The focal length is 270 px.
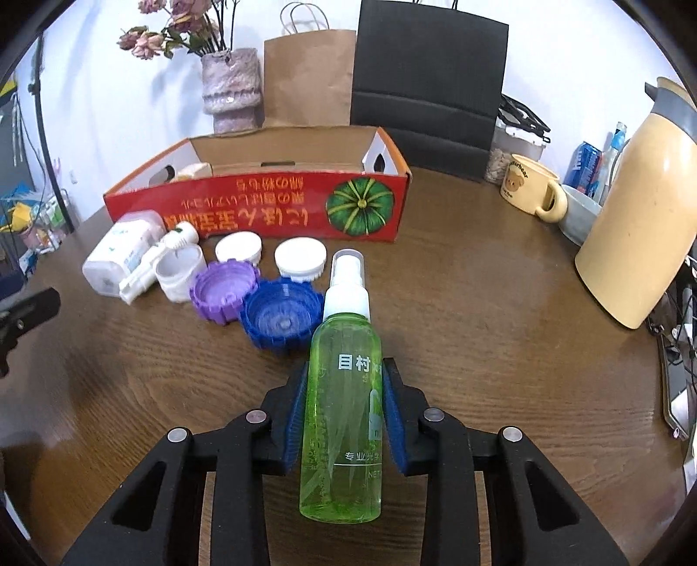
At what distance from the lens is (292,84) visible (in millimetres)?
404

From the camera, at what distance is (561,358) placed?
0.162 meters

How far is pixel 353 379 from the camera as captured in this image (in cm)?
9.5

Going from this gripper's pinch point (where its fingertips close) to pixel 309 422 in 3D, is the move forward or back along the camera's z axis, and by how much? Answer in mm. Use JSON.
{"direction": "back", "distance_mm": 36}

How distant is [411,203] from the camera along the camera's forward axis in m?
0.317

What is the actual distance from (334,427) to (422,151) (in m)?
0.458

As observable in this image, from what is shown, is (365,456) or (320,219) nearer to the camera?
(365,456)

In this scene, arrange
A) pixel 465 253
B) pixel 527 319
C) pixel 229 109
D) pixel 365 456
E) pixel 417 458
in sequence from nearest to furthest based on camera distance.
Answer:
1. pixel 417 458
2. pixel 365 456
3. pixel 527 319
4. pixel 465 253
5. pixel 229 109

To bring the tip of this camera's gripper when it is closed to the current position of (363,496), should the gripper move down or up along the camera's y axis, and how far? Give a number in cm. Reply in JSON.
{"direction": "down", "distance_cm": 3.3}

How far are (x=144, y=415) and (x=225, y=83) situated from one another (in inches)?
22.11

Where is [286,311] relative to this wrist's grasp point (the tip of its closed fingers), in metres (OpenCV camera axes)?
(-0.037, -0.026, 0.036)

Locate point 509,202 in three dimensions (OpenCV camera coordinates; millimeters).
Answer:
(270, -152, 360)

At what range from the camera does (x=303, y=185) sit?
0.205 meters

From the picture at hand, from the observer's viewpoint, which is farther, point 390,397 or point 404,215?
point 404,215

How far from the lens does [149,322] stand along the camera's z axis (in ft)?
0.557

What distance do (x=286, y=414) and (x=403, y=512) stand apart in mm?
90

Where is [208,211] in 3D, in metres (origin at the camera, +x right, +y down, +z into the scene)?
(-0.127, -0.078, 0.218)

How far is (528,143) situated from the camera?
0.332 m

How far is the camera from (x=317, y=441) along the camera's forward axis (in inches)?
3.42

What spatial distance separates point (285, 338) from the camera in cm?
14.7

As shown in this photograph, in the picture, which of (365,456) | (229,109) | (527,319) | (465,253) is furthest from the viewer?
(229,109)

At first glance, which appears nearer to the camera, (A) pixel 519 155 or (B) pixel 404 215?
(B) pixel 404 215

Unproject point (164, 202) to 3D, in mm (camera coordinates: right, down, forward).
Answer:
(-174, -90, 204)

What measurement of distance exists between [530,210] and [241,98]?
57.6 centimetres

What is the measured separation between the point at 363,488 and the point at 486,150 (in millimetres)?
494

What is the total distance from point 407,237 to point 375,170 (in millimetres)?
117

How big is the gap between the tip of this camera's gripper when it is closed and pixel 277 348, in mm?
46
